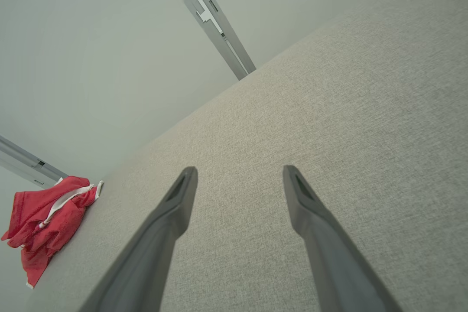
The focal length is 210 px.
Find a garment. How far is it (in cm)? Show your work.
Location: (48, 209)
Endpoints: (14, 199), (71, 237)
Size in the image = √((71 − 14)² + (237 − 199)²) = 69 px
Real size ≈ 14.0 cm
Depth = focal length × real size / size in the image = 210 × 14.0 / 69 = 42.6 cm
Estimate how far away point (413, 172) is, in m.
0.163
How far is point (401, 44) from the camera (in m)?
0.246
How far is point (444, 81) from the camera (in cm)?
18.7
